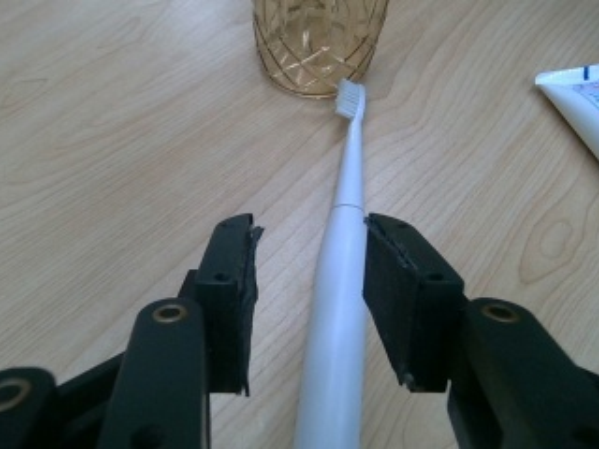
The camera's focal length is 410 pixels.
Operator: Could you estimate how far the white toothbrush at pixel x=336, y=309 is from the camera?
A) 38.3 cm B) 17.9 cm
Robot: B
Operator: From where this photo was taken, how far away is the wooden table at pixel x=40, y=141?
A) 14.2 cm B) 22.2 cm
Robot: B
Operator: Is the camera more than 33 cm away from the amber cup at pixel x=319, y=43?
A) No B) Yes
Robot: A
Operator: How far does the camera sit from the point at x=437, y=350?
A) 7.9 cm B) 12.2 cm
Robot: A
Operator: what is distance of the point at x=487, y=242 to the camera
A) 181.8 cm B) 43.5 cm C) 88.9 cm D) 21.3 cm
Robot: D
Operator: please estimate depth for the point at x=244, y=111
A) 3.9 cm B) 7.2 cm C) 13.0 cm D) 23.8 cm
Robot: D
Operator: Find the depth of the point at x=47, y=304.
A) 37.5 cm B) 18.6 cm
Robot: B
